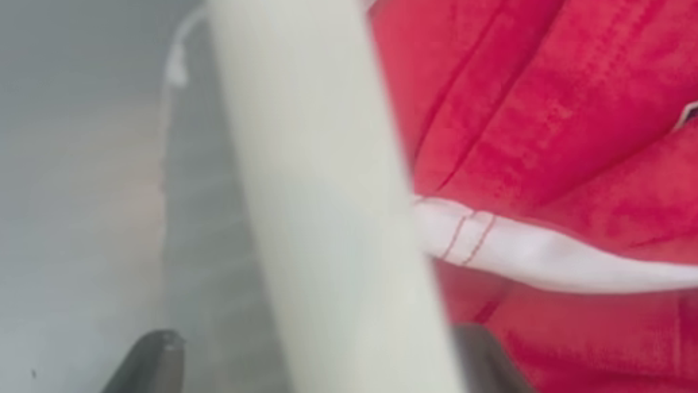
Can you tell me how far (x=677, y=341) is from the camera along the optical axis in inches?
6.23

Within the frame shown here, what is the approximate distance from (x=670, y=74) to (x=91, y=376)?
18.1cm

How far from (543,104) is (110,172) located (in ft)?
0.418

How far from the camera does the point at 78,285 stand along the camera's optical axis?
0.199m

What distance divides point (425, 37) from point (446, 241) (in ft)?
0.211

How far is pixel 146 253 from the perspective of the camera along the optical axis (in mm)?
204

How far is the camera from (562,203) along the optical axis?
0.532 feet

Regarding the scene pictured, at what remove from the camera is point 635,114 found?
0.542ft

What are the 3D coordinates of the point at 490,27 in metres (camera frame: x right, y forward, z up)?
(0.037, 0.180, 0.043)

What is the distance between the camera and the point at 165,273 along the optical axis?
0.204 m

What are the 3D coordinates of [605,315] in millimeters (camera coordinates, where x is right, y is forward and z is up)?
(64, 163, -30)

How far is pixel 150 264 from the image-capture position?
0.667ft

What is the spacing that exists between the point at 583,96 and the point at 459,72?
0.033m

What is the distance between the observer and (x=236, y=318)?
0.662 feet

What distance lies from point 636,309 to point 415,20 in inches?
3.79

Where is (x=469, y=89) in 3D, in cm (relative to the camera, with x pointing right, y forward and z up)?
(3.1, 18.0, 2.7)

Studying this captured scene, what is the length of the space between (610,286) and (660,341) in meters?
0.024

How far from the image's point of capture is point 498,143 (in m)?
0.173
